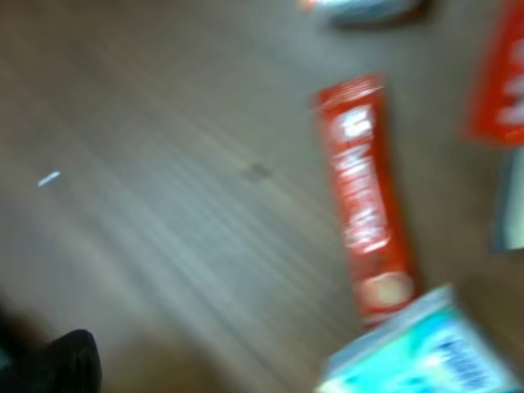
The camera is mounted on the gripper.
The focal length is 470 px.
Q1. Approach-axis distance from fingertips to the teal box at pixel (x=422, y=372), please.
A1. ~78 mm

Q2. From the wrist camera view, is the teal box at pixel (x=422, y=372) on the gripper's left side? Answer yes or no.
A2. no

